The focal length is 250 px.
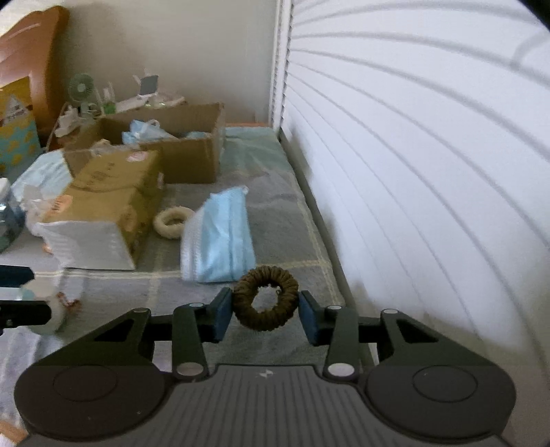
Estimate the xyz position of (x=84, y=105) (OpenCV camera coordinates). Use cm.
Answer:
(-62.9, -44.9, 63.6)

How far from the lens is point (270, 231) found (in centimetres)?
25.2

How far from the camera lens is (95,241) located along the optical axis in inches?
7.21

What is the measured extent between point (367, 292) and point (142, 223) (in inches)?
8.37

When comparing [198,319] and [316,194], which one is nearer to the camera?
[198,319]

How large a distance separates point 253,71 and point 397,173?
937 mm

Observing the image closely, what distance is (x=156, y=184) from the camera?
26.6cm

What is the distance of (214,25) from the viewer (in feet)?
2.312

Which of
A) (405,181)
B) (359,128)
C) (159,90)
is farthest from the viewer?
(159,90)

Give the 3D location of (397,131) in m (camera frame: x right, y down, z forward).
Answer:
(0.083, -0.067, 0.139)

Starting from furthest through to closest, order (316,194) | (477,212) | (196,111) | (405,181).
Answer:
1. (196,111)
2. (316,194)
3. (405,181)
4. (477,212)

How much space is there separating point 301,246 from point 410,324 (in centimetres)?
17.0

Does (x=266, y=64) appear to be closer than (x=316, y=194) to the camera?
No

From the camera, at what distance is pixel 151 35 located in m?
0.683

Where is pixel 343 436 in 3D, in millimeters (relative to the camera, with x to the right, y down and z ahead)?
(14, 37, 35)

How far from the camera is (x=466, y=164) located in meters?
0.086

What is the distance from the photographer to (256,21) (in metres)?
0.711

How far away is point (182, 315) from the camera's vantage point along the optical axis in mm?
88

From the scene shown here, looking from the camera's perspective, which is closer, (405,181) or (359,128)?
(405,181)

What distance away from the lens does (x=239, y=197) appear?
222 mm

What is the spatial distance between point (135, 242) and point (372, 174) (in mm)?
207

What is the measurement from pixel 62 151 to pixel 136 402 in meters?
0.368

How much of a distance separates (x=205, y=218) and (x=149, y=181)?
8.4 centimetres
